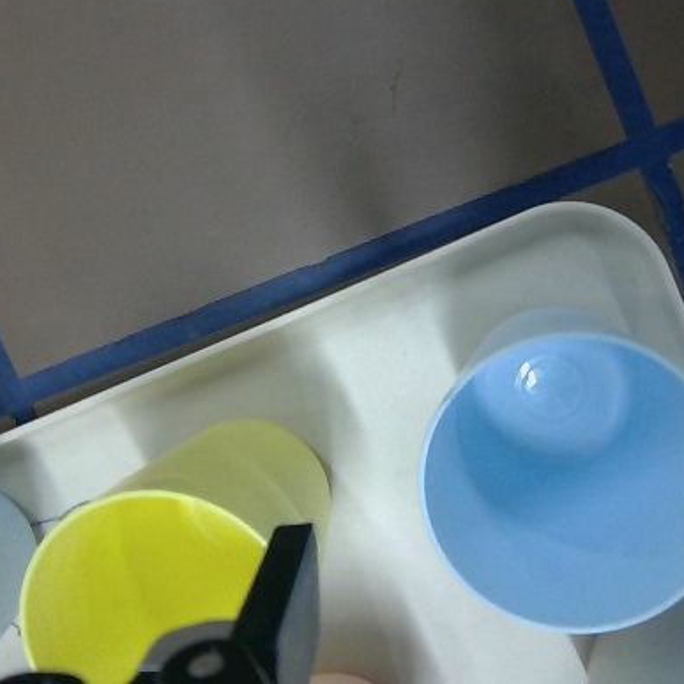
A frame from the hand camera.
> Is the tool tip left of the tray at (x=354, y=370)? Reply YES or NO.
NO.
> How far ahead of your fingertips is the tray at (x=354, y=370), counting only the way the gripper faces? A rough figure will do.
123 mm.
> Looking at the image, how far left or right of the fingertips is the cup at (x=578, y=455)? A rough figure will do.
Right 34 mm.
> How far is the cup at (x=578, y=455) beyond where the jaws currently end, along the gripper axis? A rough figure will do.
118 mm.
> Vertically, in the tool's frame, how far is it from the tool tip's line to the tray at (x=354, y=370)? A rough figure will do.
Up 7 mm.
